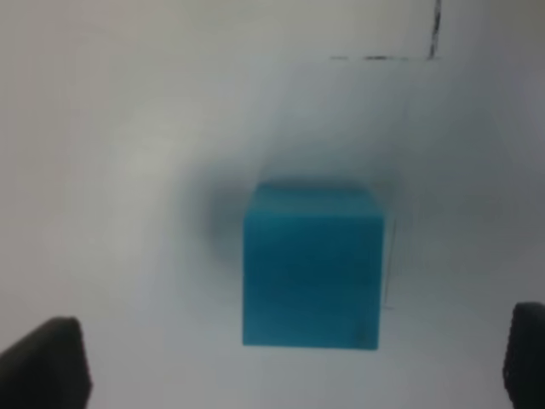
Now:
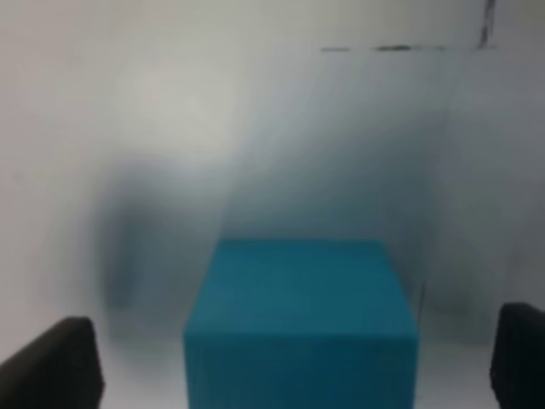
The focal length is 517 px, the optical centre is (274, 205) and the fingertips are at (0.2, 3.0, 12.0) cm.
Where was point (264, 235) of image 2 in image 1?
[287, 187]
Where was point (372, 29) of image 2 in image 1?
[362, 42]
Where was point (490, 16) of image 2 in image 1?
[436, 38]
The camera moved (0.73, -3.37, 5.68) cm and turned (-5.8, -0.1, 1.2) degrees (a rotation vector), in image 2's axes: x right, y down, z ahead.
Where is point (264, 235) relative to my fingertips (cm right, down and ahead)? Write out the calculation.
Match in image 1: (287, 187)
Lens distortion: small
Without the rotation = (287, 187) rotated by (5.8, 0.1, -1.2) degrees = (287, 134)
Shift in y = 134 − 235 = -101 px
Pixels from centre = 134 − 205 = -71 px
Depth = (focal length × move down − pixels from centre × move ahead) / shift = (517 × (-3.37) − (-71) × 5.68) / (-101) = (-1742.29 − (-403.28)) / (-101) = -1339.01 / (-101) = 13.3 cm
Right of the camera = (x − centre x) × depth / focal length = (264 − 274) × 13.3 / 517 = -0.3 cm
Down from the camera = (y − centre y) × depth / focal length = (235 − 205) × 13.3 / 517 = 0.8 cm
Offset = (right, down, depth) − fingertips = (-0.3, 0.8, 13.3) − (0.2, 3.0, 12.0) = (-0.5, -2.2, 1.3) cm
Between the fingers? no
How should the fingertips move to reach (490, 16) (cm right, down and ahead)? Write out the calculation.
Match in image 1: (436, 38)
Lens distortion: small
Without the rotation = (436, 38) rotated by (5.8, 0.1, -1.2) degrees = (439, -26)
Shift in x = 439 − 490 = -51 px
Pixels from centre = 439 − 274 = 165 px
Depth = (focal length × move right − pixels from centre × move ahead) / shift = (517 × 0.73 − 165 × 5.68) / (-51) = (377.41 − 937.2) / (-51) = -559.79 / (-51) = 11.0 cm
Right of the camera = (x − centre x) × depth / focal length = (490 − 274) × 11.0 / 517 = 4.6 cm
Down from the camera = (y − centre y) × depth / focal length = (16 − 205) × 11.0 / 517 = -4.0 cm
Offset = (right, down, depth) − fingertips = (4.6, -4.0, 11.0) − (0.2, 3.0, 12.0) = (4.4, -7.0, -1.0) cm
Between the fingers? no
